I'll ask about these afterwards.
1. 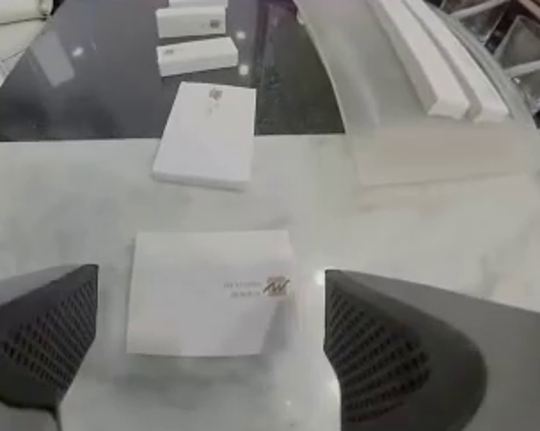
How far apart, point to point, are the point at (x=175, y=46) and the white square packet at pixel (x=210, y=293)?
Just about 20.1 centimeters.
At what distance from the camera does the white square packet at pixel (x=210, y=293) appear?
Close to 14.4 centimeters.
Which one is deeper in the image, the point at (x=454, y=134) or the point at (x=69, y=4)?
The point at (x=69, y=4) is further.
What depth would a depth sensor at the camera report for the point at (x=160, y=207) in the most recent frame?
Around 15.7 centimeters.
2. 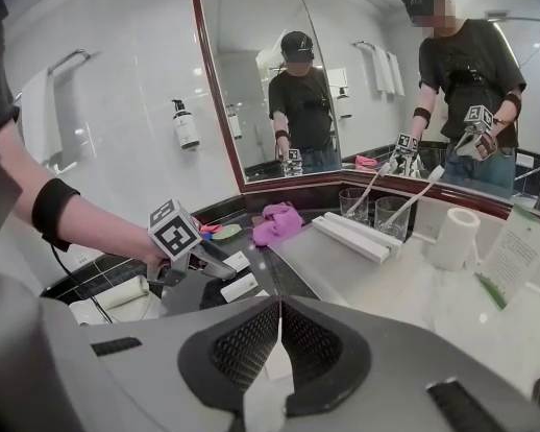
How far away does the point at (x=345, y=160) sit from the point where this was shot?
The depth is 85.5 centimeters.
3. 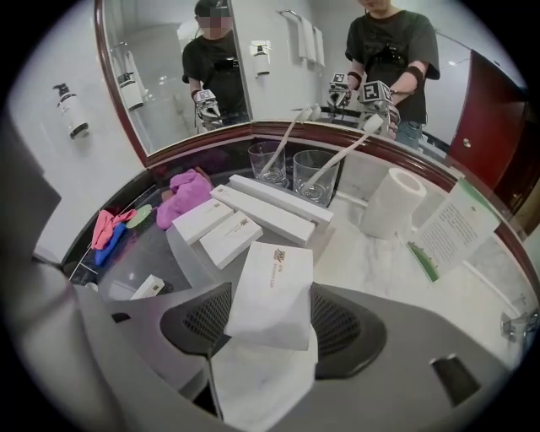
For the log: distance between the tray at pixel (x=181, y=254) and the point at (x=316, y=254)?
Approximately 18.0 centimeters.
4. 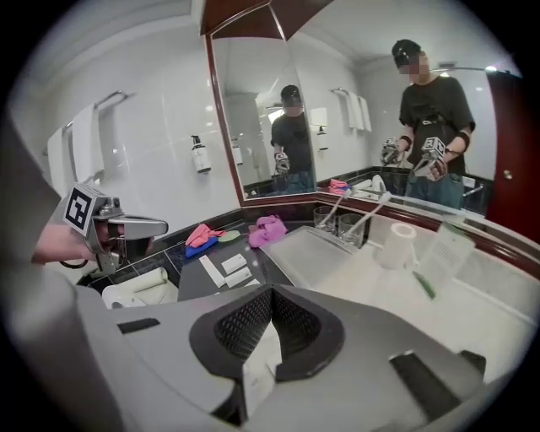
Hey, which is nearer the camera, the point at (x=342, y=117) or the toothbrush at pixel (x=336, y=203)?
The toothbrush at pixel (x=336, y=203).
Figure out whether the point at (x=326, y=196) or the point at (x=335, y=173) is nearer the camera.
The point at (x=326, y=196) is the nearer one.
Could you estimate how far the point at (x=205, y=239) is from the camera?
Maybe 54.7 centimeters.
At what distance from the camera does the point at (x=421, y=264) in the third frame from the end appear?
It's 22.0 centimeters away.
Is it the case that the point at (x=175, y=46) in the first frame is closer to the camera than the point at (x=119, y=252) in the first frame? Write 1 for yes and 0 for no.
0
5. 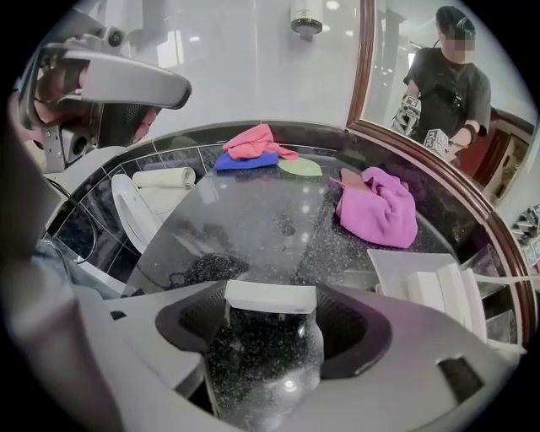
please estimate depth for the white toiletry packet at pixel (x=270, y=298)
Somewhere near 7.8 centimeters.
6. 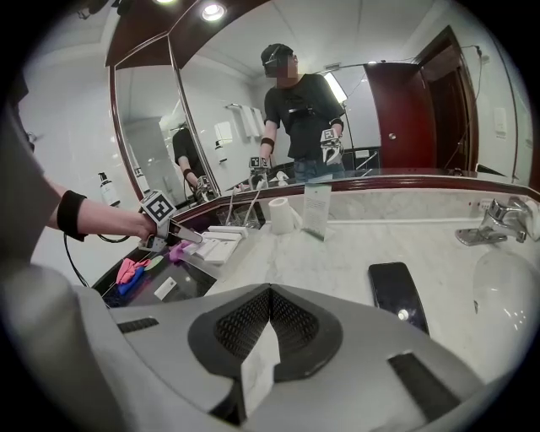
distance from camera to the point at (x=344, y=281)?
It's 21.2 centimeters away.
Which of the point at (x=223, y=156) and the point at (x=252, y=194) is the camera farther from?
The point at (x=223, y=156) is farther.
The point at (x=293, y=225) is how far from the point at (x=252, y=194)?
About 19.1 centimeters apart.
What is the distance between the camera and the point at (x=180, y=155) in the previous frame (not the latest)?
41.3 centimeters or so.
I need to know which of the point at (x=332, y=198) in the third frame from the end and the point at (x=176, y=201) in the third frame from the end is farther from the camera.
The point at (x=176, y=201) in the third frame from the end sits farther back.
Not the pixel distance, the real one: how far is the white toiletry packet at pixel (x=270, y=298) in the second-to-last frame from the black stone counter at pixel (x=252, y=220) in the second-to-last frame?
That's roughly 12.8 centimeters.
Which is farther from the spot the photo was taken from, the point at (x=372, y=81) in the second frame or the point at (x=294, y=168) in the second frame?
It would be the point at (x=372, y=81) in the second frame.
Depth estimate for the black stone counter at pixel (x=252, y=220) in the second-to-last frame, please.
Close to 19.1 centimeters.
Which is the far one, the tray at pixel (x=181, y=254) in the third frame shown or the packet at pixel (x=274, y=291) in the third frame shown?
The tray.
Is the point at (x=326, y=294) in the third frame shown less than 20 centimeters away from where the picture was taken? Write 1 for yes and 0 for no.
1
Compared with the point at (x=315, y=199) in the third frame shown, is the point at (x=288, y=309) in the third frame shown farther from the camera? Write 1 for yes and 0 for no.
0
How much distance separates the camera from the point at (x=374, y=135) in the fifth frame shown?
The depth is 21.6 centimeters.
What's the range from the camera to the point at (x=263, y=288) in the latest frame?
That's 9.9 centimeters.
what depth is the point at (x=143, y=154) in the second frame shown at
It's about 45.0 centimeters away.
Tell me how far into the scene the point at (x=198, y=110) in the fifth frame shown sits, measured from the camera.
Close to 28.7 centimeters.
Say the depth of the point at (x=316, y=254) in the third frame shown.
Estimated at 15.0 centimeters.
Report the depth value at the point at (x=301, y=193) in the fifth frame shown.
Looks like 23.6 centimeters.
